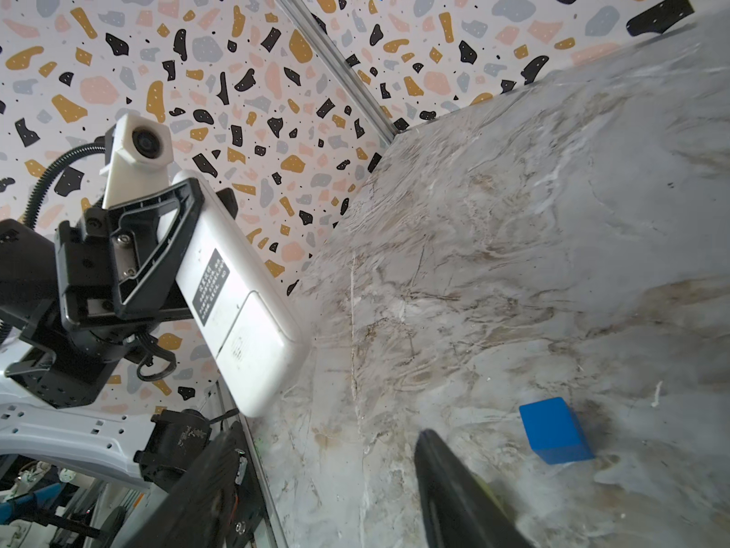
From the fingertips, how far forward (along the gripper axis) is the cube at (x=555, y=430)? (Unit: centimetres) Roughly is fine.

Still 8 cm.

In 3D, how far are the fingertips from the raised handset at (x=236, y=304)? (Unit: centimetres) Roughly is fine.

I'd put it at 7 cm.

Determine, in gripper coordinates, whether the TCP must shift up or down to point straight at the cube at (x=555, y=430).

You'd move down.

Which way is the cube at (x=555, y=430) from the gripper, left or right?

Easy: right.

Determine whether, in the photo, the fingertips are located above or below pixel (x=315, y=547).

In the photo, the fingertips are above pixel (x=315, y=547).

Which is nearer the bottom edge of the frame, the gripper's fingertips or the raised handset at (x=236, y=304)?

The gripper's fingertips are nearer the bottom of the frame than the raised handset at (x=236, y=304).

